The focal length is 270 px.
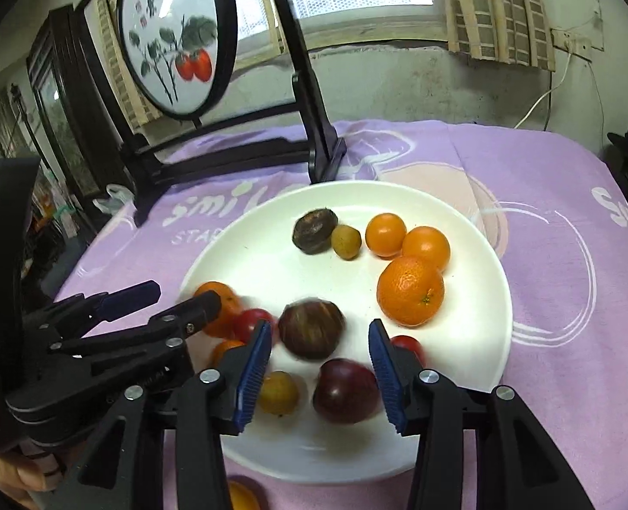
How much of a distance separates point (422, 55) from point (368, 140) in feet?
1.928

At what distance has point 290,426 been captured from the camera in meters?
0.144

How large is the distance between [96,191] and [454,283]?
5.687 feet

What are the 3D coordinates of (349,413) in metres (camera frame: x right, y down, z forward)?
(0.018, 0.083, 0.122)

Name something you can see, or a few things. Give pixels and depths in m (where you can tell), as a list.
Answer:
- dark red plum [346, 391]: 0.123 m
- purple cloth [557, 267]
- chestnut [312, 329]: 0.160 m

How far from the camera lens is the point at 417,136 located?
333 mm

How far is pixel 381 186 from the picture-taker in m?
0.247

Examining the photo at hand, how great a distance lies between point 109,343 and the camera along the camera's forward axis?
78mm

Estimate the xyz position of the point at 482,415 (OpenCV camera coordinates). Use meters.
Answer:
(0.052, 0.050, 0.059)

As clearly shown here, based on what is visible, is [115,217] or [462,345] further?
[115,217]

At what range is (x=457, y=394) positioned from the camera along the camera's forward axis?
6.3 centimetres

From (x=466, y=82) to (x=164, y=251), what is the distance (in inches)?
37.28

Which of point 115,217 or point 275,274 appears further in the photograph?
point 115,217

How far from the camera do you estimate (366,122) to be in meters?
0.398

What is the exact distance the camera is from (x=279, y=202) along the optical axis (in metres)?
0.269

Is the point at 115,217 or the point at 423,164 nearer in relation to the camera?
the point at 423,164

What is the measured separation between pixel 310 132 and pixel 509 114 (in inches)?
33.44

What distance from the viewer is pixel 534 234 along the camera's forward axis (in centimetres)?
18.1
